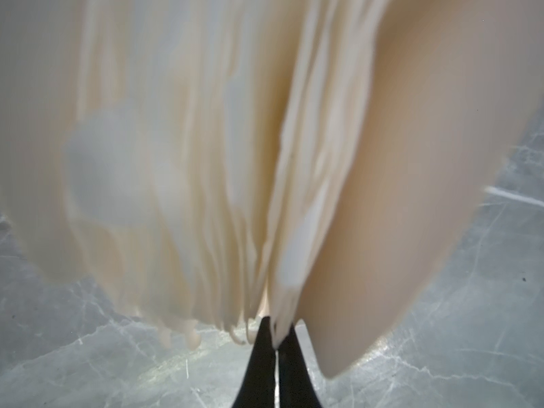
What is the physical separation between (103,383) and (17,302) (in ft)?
0.24

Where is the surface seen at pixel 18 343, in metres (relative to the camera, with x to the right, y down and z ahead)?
(-0.164, 0.084, 0.157)

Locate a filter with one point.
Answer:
[290,268]

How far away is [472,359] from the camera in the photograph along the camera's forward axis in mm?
143

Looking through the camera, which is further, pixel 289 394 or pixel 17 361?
pixel 17 361

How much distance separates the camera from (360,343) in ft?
0.48

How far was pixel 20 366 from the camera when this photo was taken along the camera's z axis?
15.8 cm

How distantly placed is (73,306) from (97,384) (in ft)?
0.16

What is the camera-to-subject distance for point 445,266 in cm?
14.2

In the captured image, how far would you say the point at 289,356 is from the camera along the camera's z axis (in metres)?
0.07

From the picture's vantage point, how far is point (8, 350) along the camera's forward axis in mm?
158

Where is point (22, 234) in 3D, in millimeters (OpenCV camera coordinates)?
(-161, 18, 155)

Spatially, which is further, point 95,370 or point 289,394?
point 95,370

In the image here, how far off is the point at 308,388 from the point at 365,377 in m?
0.11

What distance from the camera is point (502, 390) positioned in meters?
0.14

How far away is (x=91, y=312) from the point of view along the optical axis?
154 mm

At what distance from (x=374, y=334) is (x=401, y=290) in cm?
3.1
